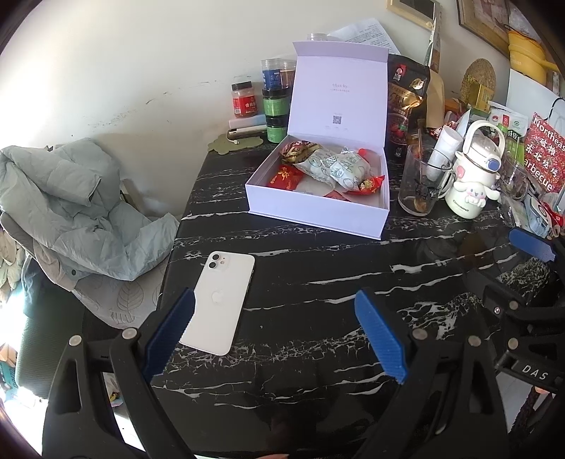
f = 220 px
Depth estimate for the table at (318, 268), please. [mm] roughly 286 mm
what is distance of the scuffed white wall at (141, 71) to the camera
[mm] roughly 467 mm
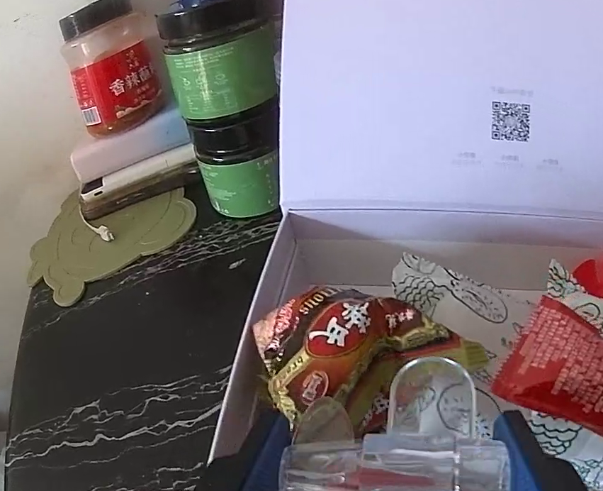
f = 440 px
Depth estimate for the red-label jar at (113, 74), please. [mm] roughly 293 mm
what is distance of the red-and-gold snack pack at (346, 347) to the camera
[mm] roughly 135 mm
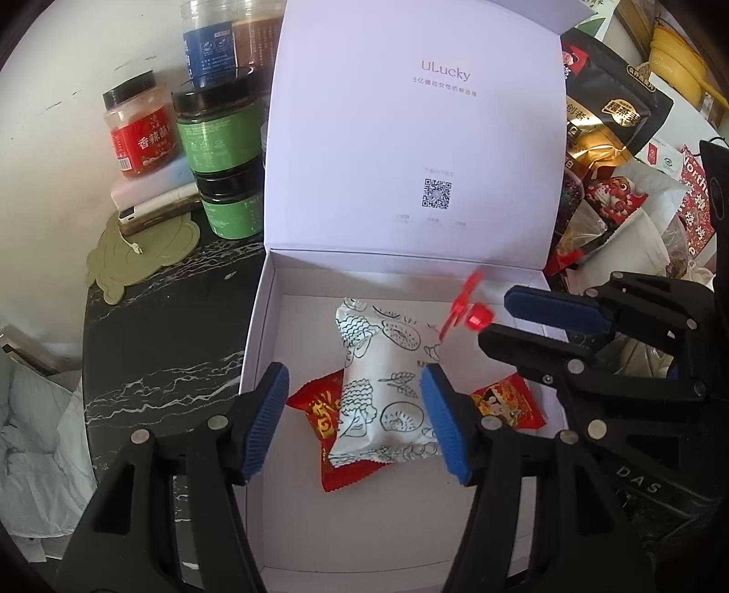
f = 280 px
Depth estimate for the white snack packet at (377, 392), please. [mm] roughly 138 mm
what is distance of the red packet at (318, 410) to the camera
[mm] roughly 158 mm
